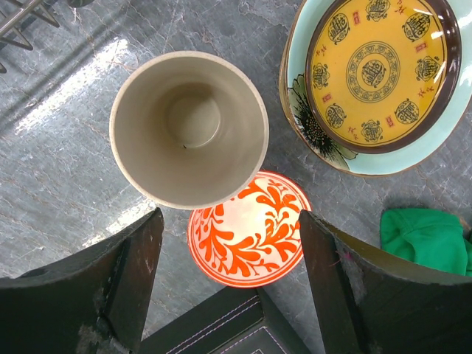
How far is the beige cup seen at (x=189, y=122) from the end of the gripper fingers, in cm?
I estimate 15.7 centimeters.
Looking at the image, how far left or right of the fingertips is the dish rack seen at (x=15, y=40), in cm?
Around 18.2 centimeters to the left.
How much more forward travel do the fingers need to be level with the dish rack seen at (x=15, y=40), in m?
The dish rack seen at (x=15, y=40) is 0.166 meters ahead.
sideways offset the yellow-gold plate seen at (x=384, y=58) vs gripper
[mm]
It's 144 millimeters to the right.
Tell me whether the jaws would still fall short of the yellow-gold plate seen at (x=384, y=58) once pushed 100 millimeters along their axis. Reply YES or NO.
YES
